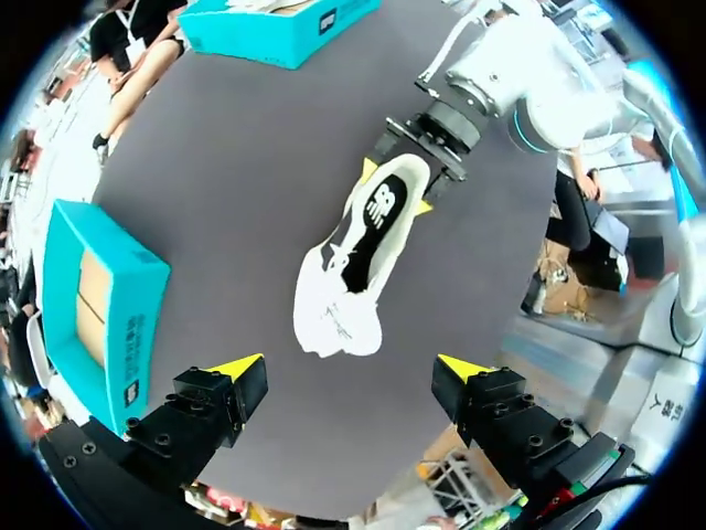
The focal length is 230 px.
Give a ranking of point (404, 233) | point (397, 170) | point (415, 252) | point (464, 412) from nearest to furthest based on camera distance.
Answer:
point (464, 412) → point (404, 233) → point (397, 170) → point (415, 252)

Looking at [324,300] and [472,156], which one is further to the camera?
[472,156]

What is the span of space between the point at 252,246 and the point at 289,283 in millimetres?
80

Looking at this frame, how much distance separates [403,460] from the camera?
1.339 ft

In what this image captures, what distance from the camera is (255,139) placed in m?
0.31

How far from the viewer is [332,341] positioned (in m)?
0.30

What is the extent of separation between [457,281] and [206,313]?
428 mm

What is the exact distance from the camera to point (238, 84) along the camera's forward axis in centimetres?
29.2

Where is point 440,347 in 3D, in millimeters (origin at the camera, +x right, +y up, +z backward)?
(163, -141, -389)

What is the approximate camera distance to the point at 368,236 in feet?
1.04

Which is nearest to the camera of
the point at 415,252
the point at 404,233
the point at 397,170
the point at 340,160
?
the point at 404,233

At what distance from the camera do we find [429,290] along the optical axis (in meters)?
0.38

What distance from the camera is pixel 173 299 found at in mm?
311

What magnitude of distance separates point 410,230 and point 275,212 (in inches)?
8.36

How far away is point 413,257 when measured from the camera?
14.38 inches

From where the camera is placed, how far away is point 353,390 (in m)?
0.37

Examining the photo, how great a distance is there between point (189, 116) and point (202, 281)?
1.021 ft

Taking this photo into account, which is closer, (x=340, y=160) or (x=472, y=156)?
(x=340, y=160)

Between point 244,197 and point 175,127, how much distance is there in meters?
0.23

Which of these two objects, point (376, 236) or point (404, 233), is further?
point (376, 236)

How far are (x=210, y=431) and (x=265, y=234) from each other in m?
0.31

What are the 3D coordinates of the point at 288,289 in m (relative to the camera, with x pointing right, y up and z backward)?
(-0.094, -0.030, -0.341)

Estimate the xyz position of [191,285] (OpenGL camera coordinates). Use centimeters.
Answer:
(-26.0, -2.5, -31.5)
